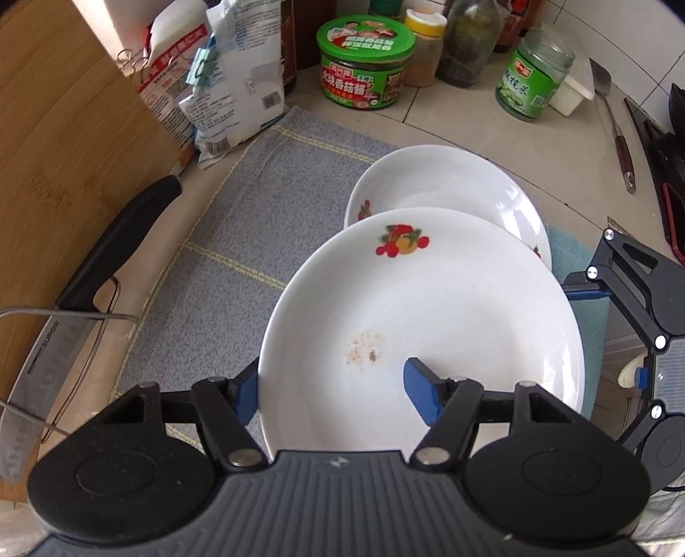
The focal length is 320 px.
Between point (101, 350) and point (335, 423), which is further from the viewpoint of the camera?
point (101, 350)

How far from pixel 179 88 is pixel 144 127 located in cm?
7.7

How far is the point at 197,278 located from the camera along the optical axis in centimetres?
25.0

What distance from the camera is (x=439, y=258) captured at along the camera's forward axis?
0.158m

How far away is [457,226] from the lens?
0.490 ft

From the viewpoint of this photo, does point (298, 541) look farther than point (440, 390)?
No

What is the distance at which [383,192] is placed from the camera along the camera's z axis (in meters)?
0.258

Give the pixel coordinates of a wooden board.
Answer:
[64,129]

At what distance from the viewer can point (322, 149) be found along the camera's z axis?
0.294 m

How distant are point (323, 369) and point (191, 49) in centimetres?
30.8

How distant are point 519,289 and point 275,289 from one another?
179 millimetres

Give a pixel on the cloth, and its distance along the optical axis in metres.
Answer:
[257, 206], 0.273 metres

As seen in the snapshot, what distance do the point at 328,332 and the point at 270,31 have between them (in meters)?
0.259

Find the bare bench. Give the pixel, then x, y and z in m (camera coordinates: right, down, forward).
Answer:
[492, 124], at (0.193, -0.205, 0.329)

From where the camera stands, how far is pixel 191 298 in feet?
0.806

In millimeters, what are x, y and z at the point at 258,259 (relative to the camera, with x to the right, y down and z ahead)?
(-67, -23, 258)

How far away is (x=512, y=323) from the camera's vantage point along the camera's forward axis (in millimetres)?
159

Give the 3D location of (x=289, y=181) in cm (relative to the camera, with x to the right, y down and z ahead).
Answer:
(-4.6, -9.9, 28.2)

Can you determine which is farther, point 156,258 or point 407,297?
point 156,258

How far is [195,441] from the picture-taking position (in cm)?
20.5

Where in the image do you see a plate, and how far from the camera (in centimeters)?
(428,300), 15.8 centimeters

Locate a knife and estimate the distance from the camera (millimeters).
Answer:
(116, 240), 180 millimeters
